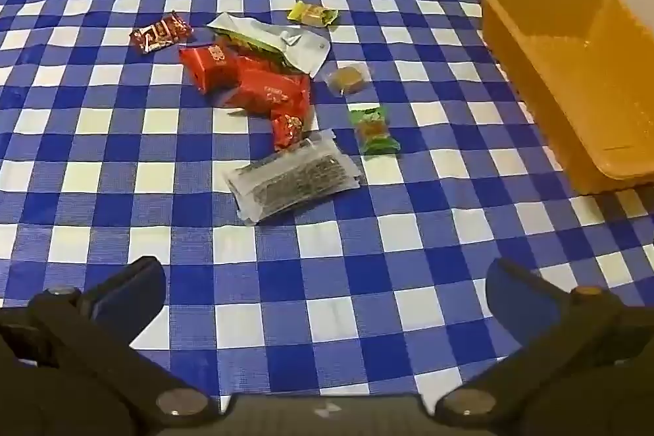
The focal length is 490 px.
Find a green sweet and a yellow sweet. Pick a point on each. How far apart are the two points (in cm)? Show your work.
Green sweet: pixel (373, 130), depth ≈ 37.1 cm
Yellow sweet: pixel (314, 15), depth ≈ 46.8 cm
Offset in the image plane ≈ 12.4 cm
Depth offset = 46.8 - 37.1 = 9.7 cm
Distance = sqrt(offset in the image plane^2 + depth offset^2) = sqrt(12.4^2 + 9.7^2) = 15.7 cm
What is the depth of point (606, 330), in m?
0.076
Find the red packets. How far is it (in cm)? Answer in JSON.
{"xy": [268, 91], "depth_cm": 36.8}
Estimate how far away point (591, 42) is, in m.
0.523
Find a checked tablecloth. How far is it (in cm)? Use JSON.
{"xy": [76, 120], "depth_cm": 35.2}
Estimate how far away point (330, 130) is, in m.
0.358
